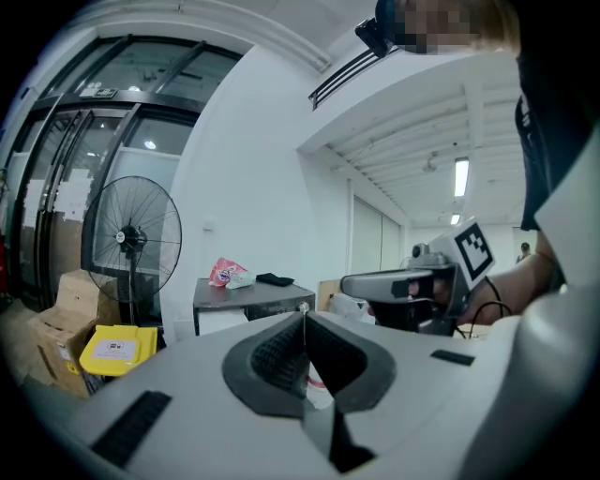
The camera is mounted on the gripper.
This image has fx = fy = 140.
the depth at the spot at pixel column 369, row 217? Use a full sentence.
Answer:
The estimated depth of the spot at pixel column 369, row 217 from the camera is 3.27 meters.
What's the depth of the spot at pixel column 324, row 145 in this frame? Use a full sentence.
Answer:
The camera is separated from the spot at pixel column 324, row 145 by 2.05 meters.
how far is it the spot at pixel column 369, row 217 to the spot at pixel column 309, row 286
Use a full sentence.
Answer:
The spot at pixel column 369, row 217 and the spot at pixel column 309, row 286 are 2.44 meters apart.
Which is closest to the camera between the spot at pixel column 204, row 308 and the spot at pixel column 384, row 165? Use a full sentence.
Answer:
Out of the spot at pixel column 204, row 308 and the spot at pixel column 384, row 165, closest to the camera is the spot at pixel column 204, row 308.
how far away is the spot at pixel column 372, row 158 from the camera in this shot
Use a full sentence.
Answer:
Measured from the camera, the spot at pixel column 372, row 158 is 2.15 meters away.
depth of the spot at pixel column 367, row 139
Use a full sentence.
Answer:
The spot at pixel column 367, row 139 is at a depth of 1.72 meters.
